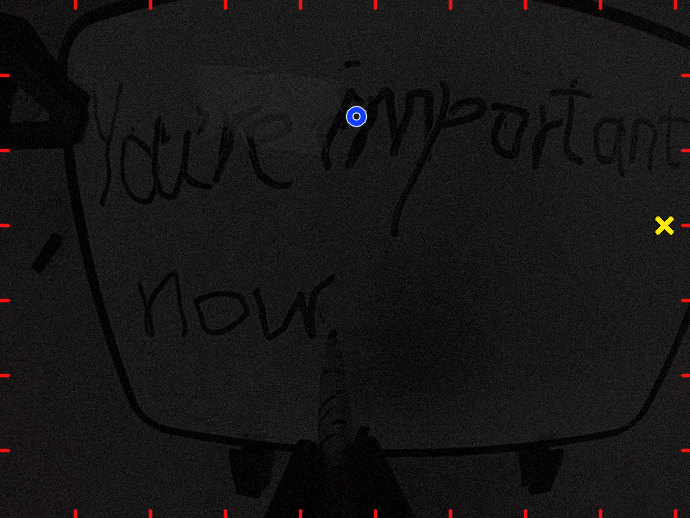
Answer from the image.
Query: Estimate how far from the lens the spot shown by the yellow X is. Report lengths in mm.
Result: 123
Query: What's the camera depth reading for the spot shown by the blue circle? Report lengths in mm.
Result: 121
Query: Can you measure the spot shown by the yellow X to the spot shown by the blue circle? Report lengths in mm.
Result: 137
